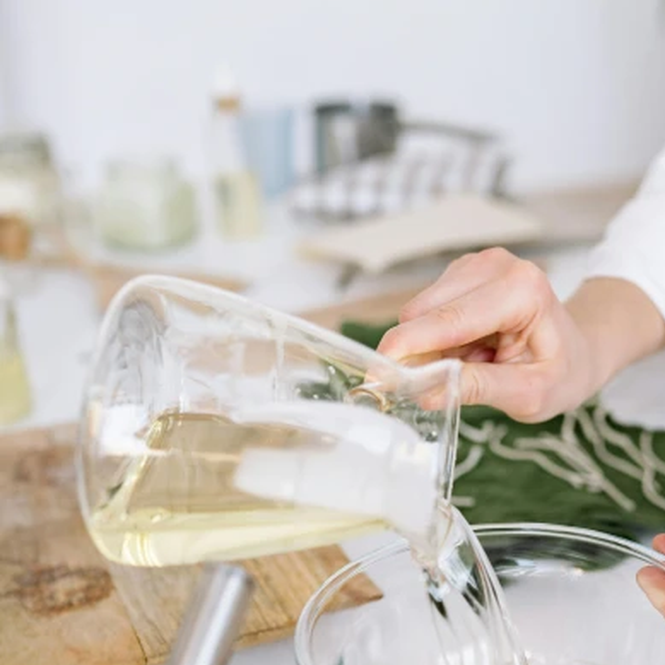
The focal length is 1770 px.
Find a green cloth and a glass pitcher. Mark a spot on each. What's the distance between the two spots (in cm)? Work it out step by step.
Green cloth: pixel (595, 470), depth ~ 105.5 cm
Glass pitcher: pixel (253, 431), depth ~ 71.2 cm
Gap across the image ~ 16.6 cm
Depth gap = 105.5 - 71.2 = 34.3 cm
Total distance = sqrt(gap across the image**2 + depth gap**2) = sqrt(16.6**2 + 34.3**2) = 38.1 cm
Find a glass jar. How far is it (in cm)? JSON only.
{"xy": [146, 205], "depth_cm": 144.4}
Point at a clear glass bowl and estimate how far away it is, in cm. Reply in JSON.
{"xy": [556, 636], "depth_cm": 81.9}
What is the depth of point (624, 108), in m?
1.988
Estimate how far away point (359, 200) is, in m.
1.518
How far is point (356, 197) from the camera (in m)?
1.519
